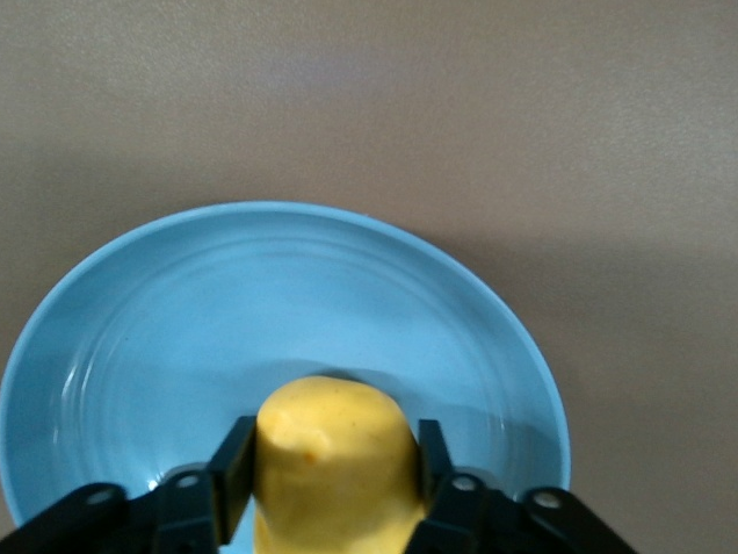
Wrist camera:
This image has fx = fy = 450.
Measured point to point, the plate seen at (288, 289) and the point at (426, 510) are 83 millimeters apart.
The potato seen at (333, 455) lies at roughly 134 millimeters from the camera.
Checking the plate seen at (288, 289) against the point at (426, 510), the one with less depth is the point at (426, 510).
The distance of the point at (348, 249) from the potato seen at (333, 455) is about 65 millimeters.
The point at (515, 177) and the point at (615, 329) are 68 millimeters apart.
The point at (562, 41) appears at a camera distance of 142 millimeters.
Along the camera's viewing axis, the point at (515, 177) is 152 millimeters out.
